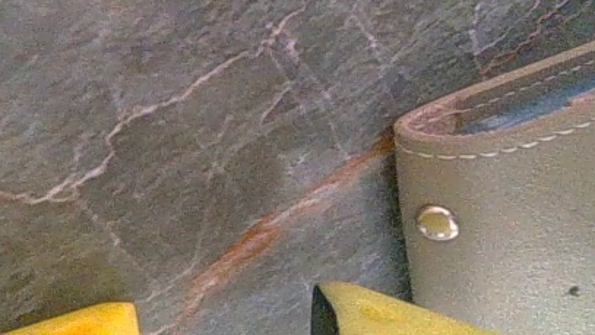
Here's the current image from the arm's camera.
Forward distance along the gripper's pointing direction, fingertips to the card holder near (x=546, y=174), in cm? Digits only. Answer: 0.6
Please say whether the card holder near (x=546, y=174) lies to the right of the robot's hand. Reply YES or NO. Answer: YES
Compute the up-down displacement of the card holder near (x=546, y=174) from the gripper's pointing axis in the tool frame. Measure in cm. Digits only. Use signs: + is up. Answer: 2.3
